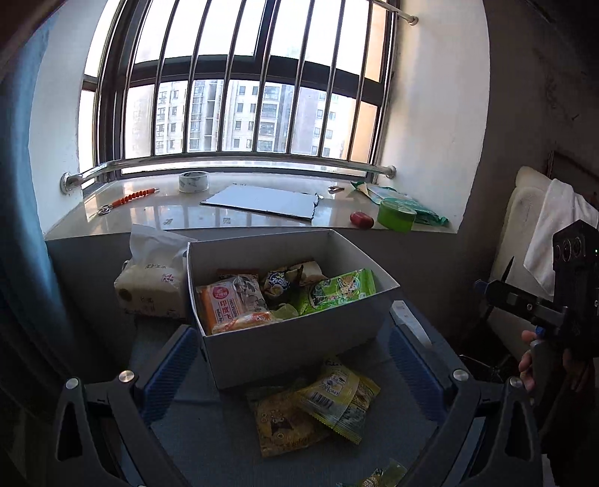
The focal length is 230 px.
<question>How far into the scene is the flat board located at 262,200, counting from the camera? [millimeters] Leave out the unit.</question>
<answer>572</answer>
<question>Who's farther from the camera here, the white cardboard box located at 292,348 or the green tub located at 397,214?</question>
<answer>green tub</answer>
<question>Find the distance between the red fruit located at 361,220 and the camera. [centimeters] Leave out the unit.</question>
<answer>50.8</answer>
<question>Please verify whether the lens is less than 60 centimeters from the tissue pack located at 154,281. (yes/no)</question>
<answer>Yes</answer>
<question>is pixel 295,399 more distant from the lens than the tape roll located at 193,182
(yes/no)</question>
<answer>No</answer>
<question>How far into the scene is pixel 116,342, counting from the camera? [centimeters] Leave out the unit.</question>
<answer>46.9</answer>
